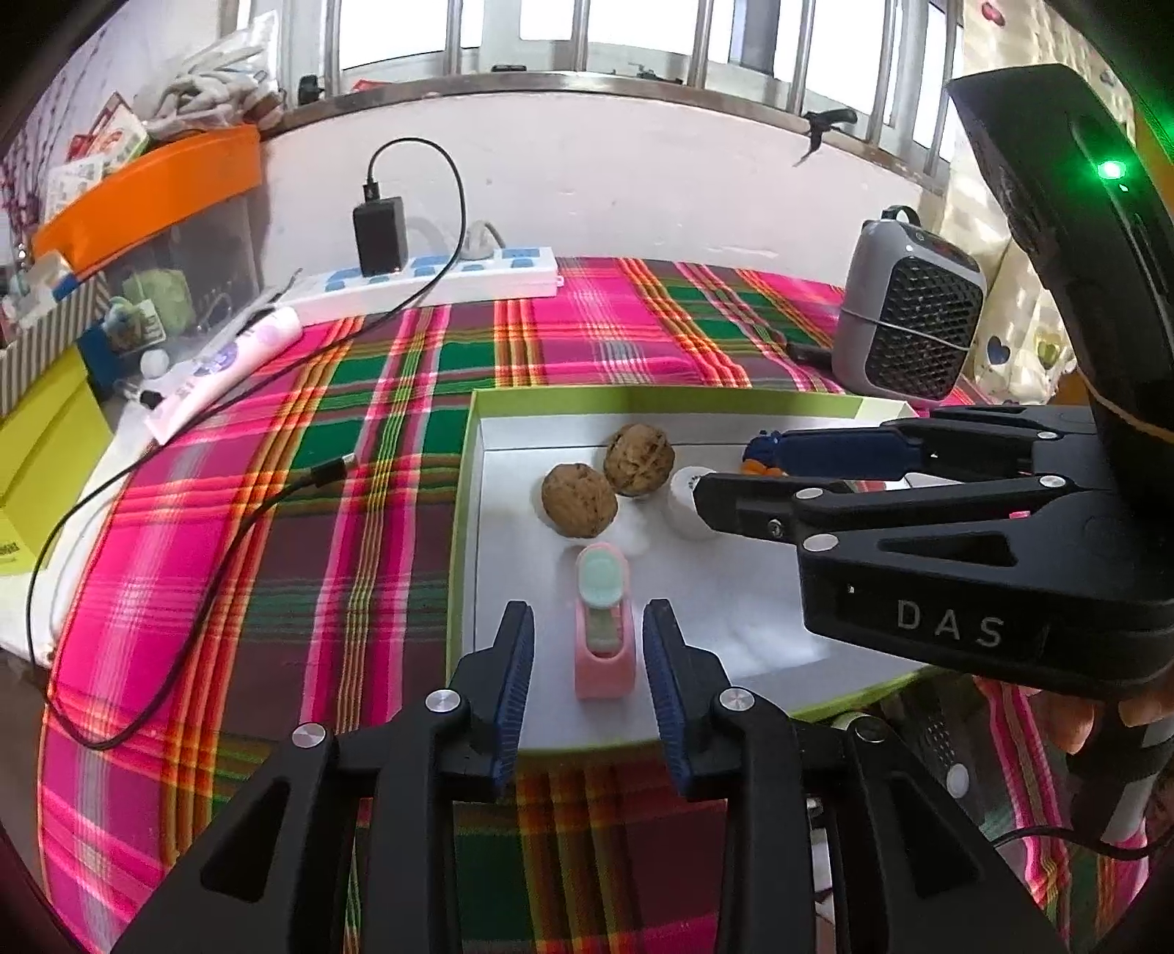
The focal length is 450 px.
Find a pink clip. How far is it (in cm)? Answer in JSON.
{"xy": [605, 667], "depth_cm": 12.2}
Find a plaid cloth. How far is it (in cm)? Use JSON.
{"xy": [328, 617], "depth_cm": 14.6}
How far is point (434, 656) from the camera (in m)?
0.141
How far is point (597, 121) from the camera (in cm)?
37.0
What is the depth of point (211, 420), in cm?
22.2
